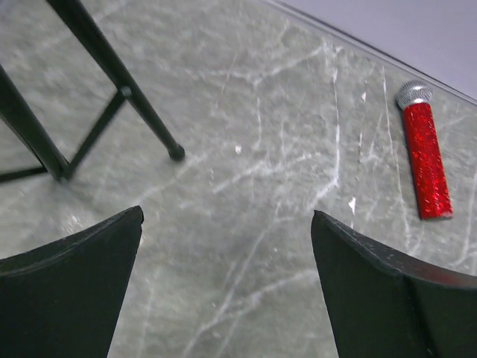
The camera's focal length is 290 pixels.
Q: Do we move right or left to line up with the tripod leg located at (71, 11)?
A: left
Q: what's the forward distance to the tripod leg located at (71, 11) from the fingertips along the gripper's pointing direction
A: 2.6in
